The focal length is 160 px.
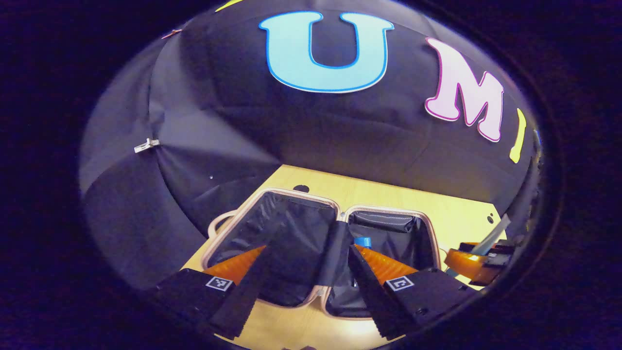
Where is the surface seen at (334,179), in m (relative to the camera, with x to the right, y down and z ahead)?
(0.093, 0.006, 0.588)

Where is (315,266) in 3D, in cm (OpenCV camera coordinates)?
(1.1, 20.8, 27.4)

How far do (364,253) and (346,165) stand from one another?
1.409 feet

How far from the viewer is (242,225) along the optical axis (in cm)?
33.9

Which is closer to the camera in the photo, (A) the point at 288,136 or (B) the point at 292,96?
(B) the point at 292,96

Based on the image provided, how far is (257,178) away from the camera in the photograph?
0.651 meters

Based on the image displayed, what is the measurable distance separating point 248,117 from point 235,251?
0.438 meters

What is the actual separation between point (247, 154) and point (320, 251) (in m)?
0.475

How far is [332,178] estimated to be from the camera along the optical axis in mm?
591

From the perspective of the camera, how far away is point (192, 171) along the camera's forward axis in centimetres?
47.2

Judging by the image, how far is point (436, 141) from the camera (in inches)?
13.09

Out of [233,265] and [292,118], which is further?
[292,118]

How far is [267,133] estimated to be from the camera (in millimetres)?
491

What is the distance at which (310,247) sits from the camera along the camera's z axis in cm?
31.3

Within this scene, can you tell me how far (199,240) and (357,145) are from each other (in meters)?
0.735

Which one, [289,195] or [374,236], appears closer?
[374,236]

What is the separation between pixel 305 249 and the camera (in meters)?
0.311
